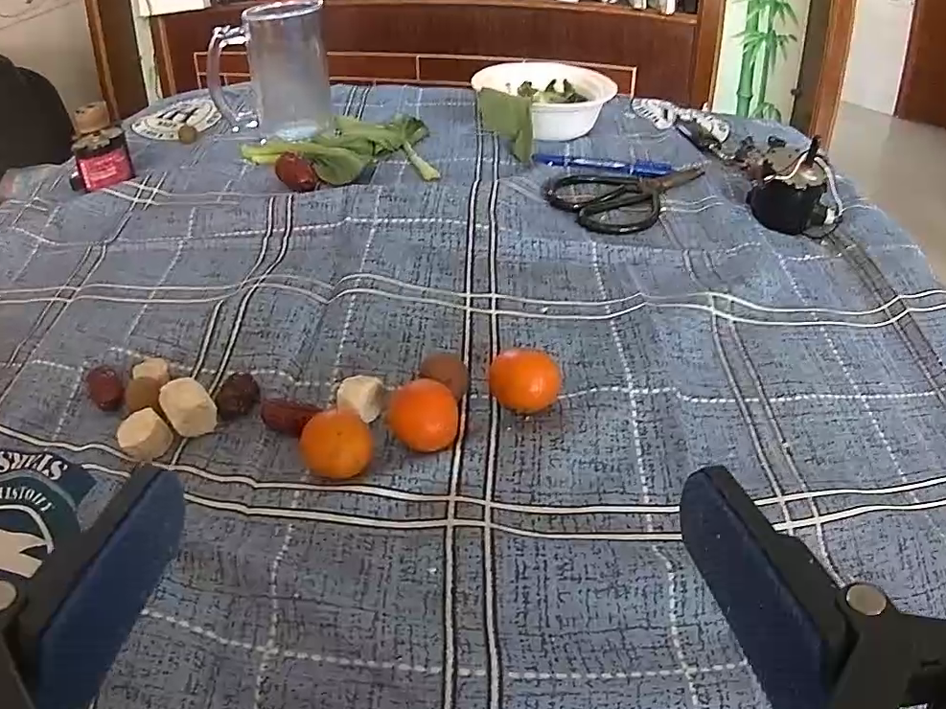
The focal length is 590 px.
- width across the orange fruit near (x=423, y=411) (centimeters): 3.2
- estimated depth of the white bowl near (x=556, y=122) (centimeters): 54.5
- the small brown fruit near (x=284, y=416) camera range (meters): 0.276
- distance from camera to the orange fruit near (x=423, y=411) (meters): 0.261
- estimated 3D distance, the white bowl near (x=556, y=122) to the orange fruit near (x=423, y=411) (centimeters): 38.4
